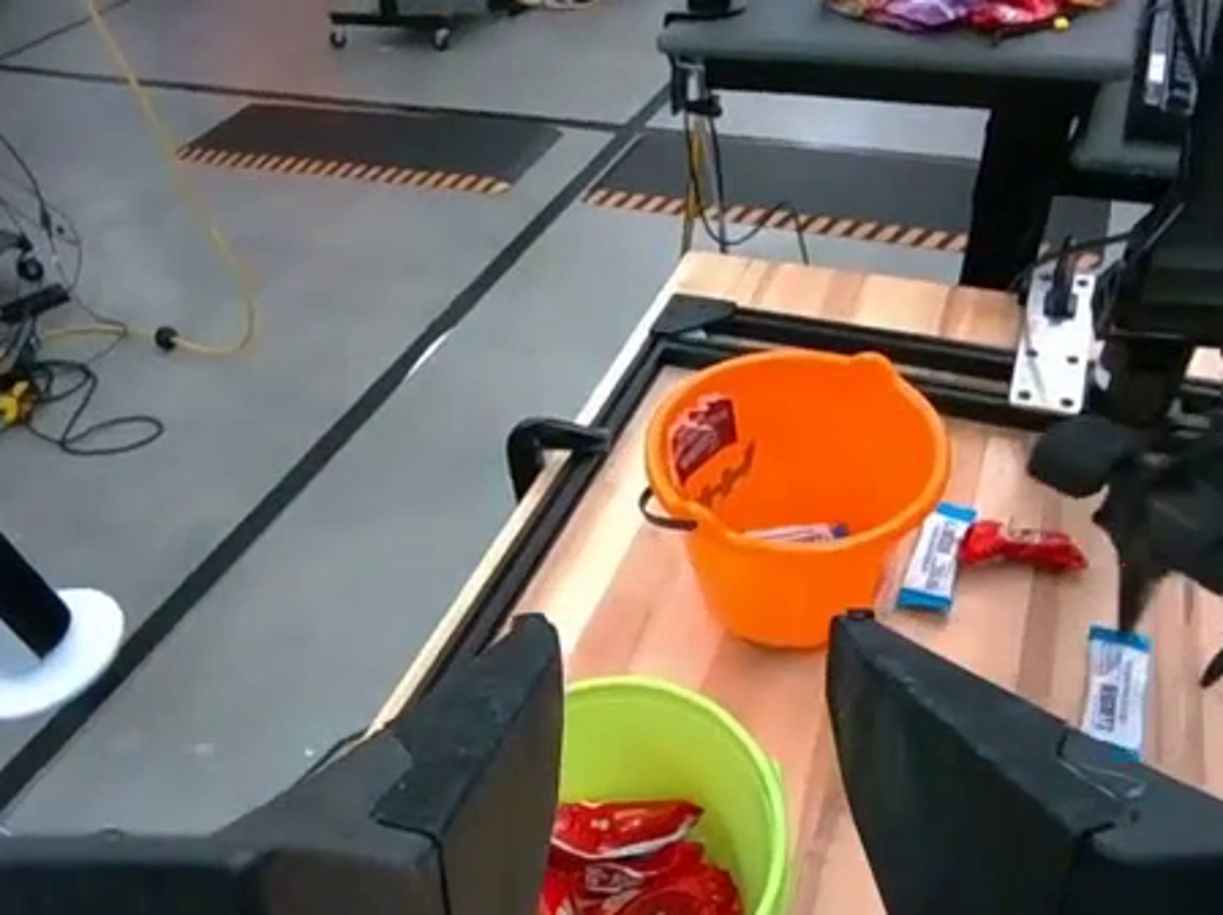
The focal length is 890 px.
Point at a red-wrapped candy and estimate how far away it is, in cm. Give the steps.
Position in the image: (995, 543)
Edges: (963, 544), (1077, 547)
Size in the image = sqrt((1077 - 963)**2 + (547 - 544)**2) = 114 px
True size ~ 7.2 cm
Distance from the camera = focal length * true size / size in the image = 890 * 7.2 / 114 = 56.2 cm
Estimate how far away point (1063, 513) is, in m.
0.612
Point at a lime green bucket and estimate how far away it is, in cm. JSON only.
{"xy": [655, 747], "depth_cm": 44.0}
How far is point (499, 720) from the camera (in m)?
0.077
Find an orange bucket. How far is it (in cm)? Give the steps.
Position in the image: (823, 453)
Edges: (693, 566), (904, 381)
Size in the image = sqrt((904 - 693)**2 + (566 - 381)**2) = 281 px
True size ~ 16.8 cm
Distance from the camera = focal length * true size / size in the image = 890 * 16.8 / 281 = 53.2 cm
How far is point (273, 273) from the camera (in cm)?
268.1
